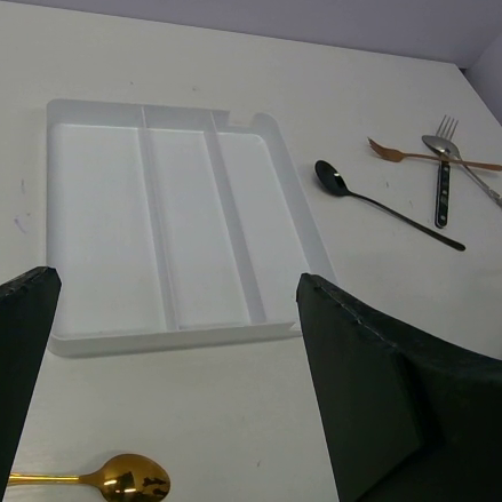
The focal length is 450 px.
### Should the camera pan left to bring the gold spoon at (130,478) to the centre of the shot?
yes

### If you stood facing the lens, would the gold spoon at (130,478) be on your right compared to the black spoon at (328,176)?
yes

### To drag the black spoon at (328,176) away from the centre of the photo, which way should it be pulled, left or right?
right

